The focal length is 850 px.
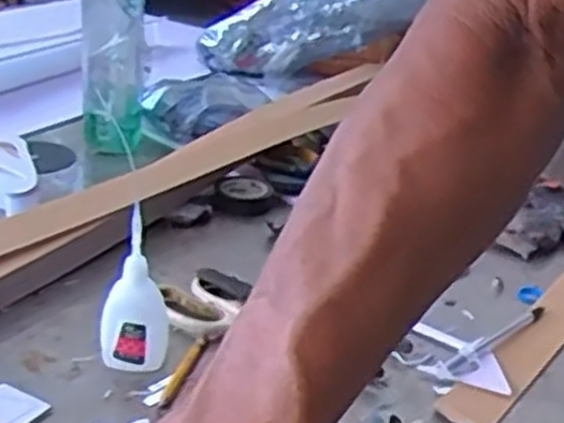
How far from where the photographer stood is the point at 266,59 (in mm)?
1207

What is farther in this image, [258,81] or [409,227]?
[258,81]

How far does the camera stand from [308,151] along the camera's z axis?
91.5 cm

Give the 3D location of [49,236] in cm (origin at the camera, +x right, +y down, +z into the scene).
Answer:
(-18.2, 2.0, 66.1)

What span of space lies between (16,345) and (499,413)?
33.3cm

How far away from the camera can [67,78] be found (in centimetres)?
112.3

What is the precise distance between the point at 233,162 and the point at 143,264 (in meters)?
0.298

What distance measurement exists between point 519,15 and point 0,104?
0.830 m

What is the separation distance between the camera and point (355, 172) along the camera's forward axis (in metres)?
0.305

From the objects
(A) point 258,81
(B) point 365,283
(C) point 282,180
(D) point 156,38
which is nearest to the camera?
(B) point 365,283

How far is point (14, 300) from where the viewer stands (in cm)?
63.0

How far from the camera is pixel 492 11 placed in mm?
329

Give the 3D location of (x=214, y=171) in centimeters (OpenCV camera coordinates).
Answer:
(-6.6, -3.9, 82.5)

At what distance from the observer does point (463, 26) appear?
1.073 feet

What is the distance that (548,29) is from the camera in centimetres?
33.3

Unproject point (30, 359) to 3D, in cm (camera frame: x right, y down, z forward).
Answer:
(-17.0, 10.0, 57.0)

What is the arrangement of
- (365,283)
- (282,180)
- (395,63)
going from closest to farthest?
1. (365,283)
2. (395,63)
3. (282,180)

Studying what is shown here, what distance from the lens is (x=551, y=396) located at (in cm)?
59.1

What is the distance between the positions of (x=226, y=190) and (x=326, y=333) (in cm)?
57.1

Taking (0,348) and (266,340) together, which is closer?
(266,340)

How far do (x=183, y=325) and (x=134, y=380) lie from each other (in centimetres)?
6.4

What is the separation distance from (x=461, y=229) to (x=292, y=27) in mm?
915

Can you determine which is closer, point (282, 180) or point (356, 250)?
point (356, 250)
